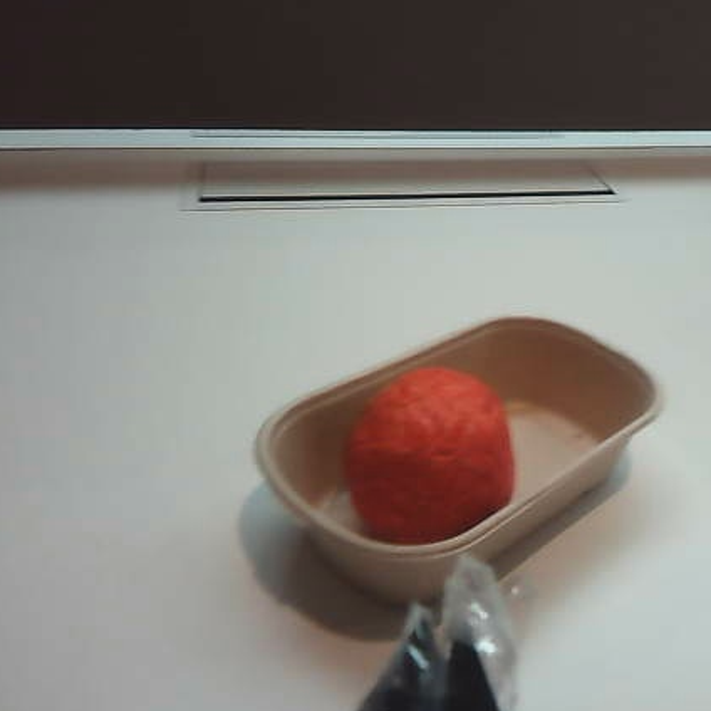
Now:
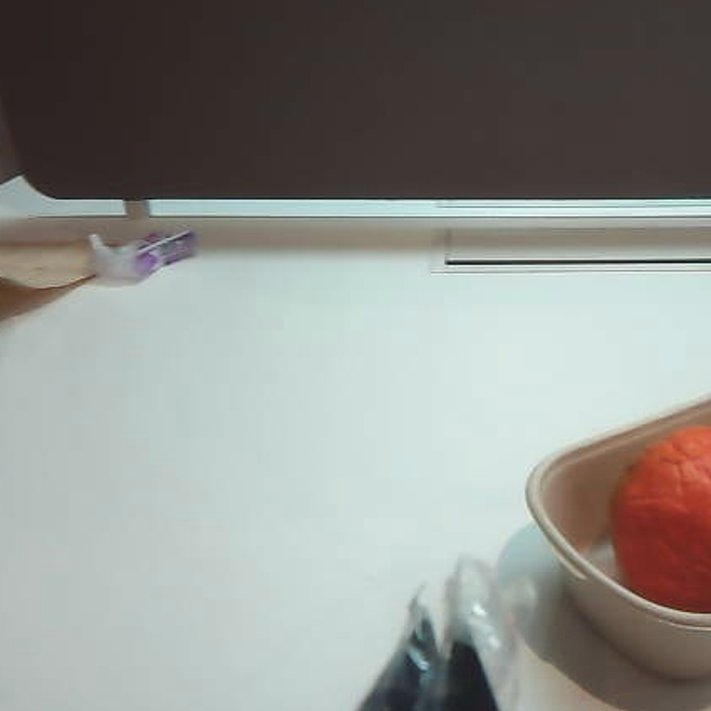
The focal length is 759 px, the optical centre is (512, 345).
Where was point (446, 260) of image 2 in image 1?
[200, 197]
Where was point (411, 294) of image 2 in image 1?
[157, 236]
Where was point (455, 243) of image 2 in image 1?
[210, 178]
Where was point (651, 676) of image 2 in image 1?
[385, 606]
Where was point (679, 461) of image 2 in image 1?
[403, 405]
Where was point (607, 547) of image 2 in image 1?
[351, 488]
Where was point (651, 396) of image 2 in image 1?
[409, 335]
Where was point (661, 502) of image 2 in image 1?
[385, 444]
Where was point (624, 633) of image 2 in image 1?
[354, 570]
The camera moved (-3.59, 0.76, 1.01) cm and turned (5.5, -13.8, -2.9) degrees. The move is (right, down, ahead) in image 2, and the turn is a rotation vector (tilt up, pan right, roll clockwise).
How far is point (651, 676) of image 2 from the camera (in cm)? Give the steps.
Match in image 1: (385, 606)
Lens distortion: small
Corrected for the turn = (385, 606) rotated by (-5.5, 13.8, 2.9) degrees = (553, 684)
Disparity in x = 553 - 651 = -98 px
Pixels from centre = 553 - 512 = 41 px
Depth = (focal length * move right - pixels from centre * move ahead) / disparity = (759 * (-3.59) - 41 * 1.01) / (-98) = (-2724.81 - 41.41) / (-98) = -2766.22 / (-98) = 28.2 cm
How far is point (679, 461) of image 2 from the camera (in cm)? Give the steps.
Match in image 1: (403, 405)
Lens distortion: small
Corrected for the turn = (403, 405) rotated by (-5.5, 13.8, 2.9) degrees = (582, 478)
Disparity in x = 582 - 679 = -97 px
Pixels from centre = 582 - 512 = 70 px
Depth = (focal length * move right - pixels from centre * move ahead) / disparity = (759 * (-3.59) - 70 * 1.01) / (-97) = (-2724.81 - 70.7) / (-97) = -2795.51 / (-97) = 28.8 cm
